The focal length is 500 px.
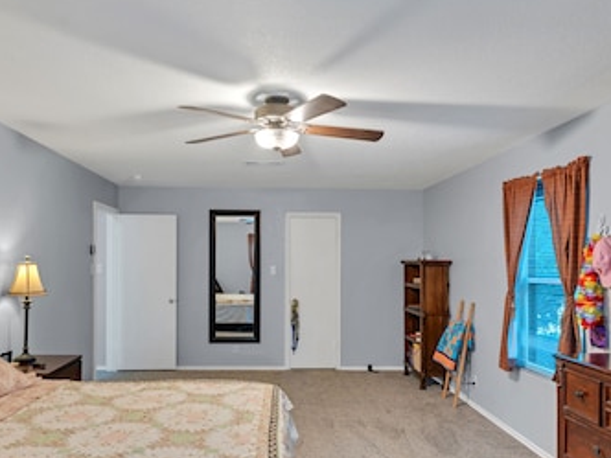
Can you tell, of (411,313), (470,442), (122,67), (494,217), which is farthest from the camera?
(411,313)

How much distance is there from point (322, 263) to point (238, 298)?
1208 millimetres

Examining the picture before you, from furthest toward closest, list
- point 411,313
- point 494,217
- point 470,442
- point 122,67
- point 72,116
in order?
point 411,313, point 494,217, point 470,442, point 72,116, point 122,67

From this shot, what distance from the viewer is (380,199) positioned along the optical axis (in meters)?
6.62

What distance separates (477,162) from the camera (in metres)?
5.00

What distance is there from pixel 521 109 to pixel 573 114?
44 centimetres

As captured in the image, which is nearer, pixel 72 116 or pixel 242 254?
pixel 72 116

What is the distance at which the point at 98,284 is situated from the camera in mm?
5548

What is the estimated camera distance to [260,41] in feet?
7.43

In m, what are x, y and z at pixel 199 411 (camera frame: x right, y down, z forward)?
(-0.54, 0.93, 2.44)

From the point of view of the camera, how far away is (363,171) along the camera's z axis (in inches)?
209

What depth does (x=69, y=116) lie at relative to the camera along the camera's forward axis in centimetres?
333

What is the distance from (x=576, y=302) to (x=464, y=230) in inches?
83.3

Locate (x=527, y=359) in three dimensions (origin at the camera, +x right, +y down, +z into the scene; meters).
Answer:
(1.84, 1.11, 4.21)

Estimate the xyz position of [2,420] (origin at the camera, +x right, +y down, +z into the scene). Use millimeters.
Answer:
(-1437, 911, 2223)

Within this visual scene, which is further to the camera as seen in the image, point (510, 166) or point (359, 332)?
point (359, 332)

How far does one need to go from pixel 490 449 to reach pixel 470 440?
0.21 metres

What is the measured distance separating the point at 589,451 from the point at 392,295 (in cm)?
406

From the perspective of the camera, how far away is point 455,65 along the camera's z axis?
2585mm

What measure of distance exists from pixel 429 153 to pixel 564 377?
2.29m

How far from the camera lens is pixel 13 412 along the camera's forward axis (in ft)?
7.69

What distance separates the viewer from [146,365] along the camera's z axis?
19.8 feet

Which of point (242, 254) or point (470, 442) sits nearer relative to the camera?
point (470, 442)
